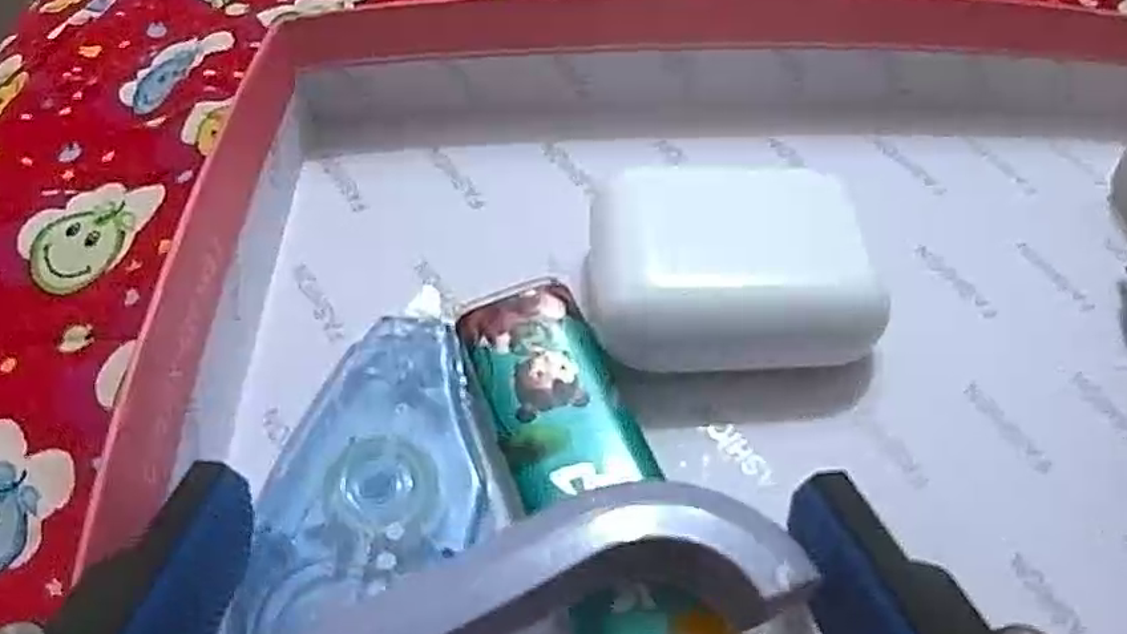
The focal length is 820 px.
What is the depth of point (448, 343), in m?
0.139
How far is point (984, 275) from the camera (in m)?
0.153
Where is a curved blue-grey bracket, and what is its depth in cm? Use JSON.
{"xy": [701, 544], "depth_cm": 9.6}
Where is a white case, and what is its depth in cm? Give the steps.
Position in the image: (709, 267)
Edges: (585, 269), (875, 269)
Size in pixels = 875 - 585 = 290 px
True size: about 5.2 cm
Distance = focal length * true size / size in pixels = 820 * 5.2 / 290 = 14.7 cm
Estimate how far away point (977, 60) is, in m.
0.175
